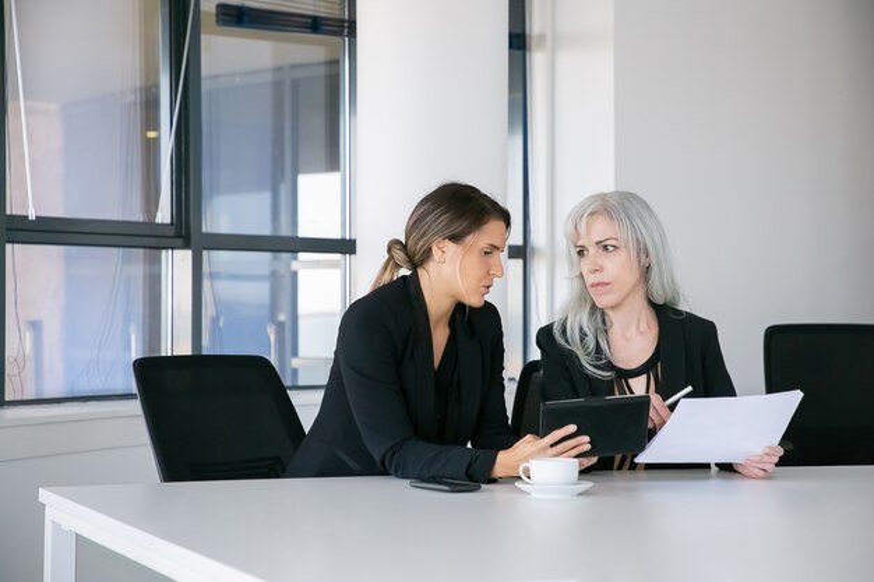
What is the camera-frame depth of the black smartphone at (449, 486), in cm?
249.8
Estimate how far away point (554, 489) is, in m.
2.424
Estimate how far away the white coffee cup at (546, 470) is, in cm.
246.3
